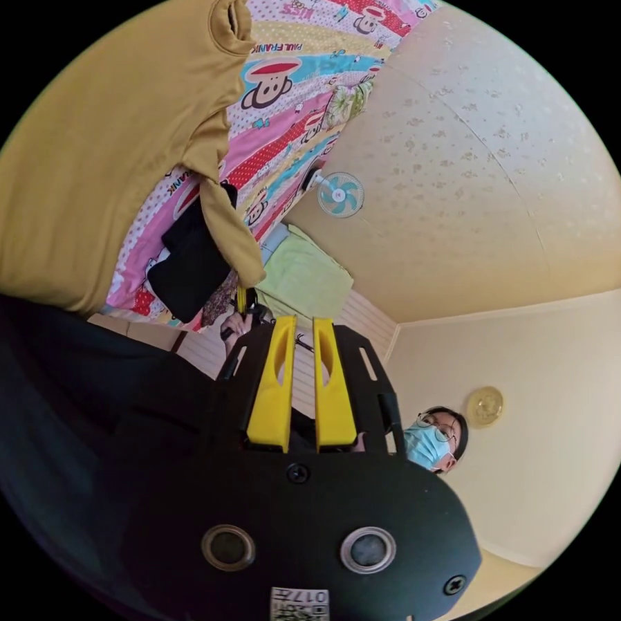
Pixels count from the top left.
What's the camera depth reading for the spot at pixel <413, 178>, in m?
Answer:
about 1.17 meters
What's the camera depth reading for the spot at pixel <391, 267>, in m?
Answer:
about 2.19 meters
What's the camera depth reading for the spot at pixel <429, 229>, in m?
Answer:
about 1.50 meters
What's the camera depth reading for the spot at pixel <469, 218>, in m?
Answer:
about 1.16 meters
